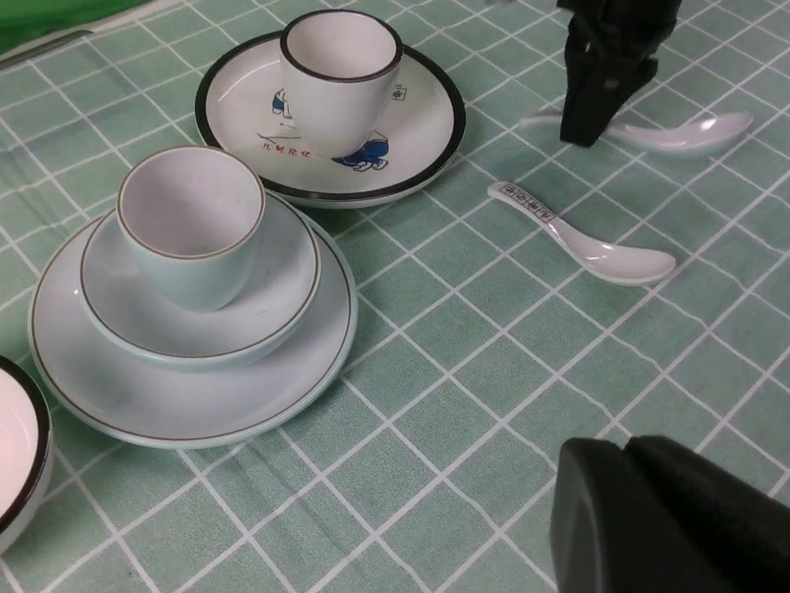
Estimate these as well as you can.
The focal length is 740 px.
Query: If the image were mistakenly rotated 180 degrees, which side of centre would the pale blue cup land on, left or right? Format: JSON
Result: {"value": "right"}
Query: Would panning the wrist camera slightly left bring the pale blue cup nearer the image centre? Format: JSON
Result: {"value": "yes"}
